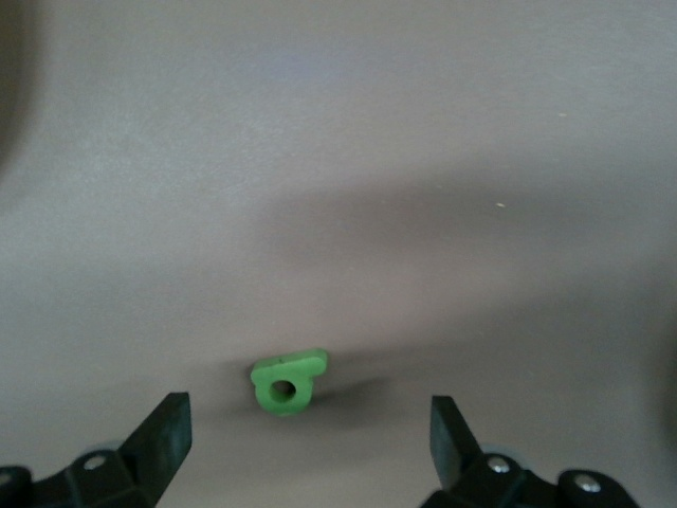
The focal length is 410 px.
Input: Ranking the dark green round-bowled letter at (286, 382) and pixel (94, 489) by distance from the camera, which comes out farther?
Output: The dark green round-bowled letter at (286, 382)
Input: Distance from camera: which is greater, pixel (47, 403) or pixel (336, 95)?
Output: Pixel (47, 403)
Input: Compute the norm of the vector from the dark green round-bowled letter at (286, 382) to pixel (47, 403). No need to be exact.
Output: Approximately 112 mm
